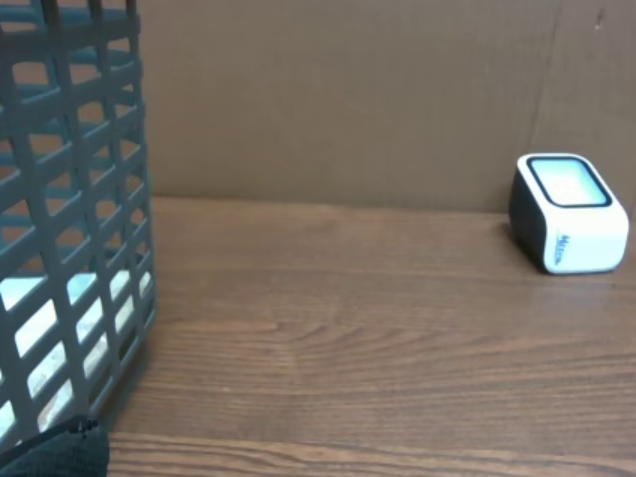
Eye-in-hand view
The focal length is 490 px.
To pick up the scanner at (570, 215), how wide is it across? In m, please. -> 0.118 meters
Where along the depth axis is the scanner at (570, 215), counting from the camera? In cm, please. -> 47.0 centimeters
